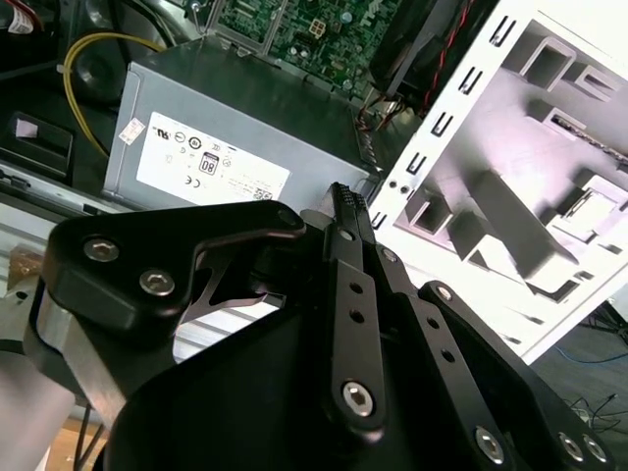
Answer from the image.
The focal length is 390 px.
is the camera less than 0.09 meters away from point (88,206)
no

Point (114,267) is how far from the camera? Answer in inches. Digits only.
2.9

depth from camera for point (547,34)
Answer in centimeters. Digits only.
30.2

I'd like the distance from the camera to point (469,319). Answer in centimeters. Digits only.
10.6

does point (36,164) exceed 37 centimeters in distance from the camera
no

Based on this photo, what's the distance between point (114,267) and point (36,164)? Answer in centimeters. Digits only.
19.0

